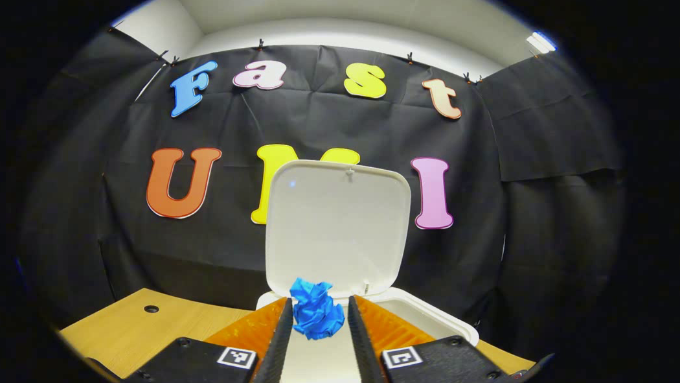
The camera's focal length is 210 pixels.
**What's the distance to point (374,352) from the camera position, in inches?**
I'd say 2.4 in.

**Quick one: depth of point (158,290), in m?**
The depth is 0.420 m.

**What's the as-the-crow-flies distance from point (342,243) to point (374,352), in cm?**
Around 17.8 cm, point to point.

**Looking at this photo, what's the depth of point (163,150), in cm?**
Roughly 53.8 cm.

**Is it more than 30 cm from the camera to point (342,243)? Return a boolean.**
False

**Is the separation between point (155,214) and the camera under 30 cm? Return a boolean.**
False

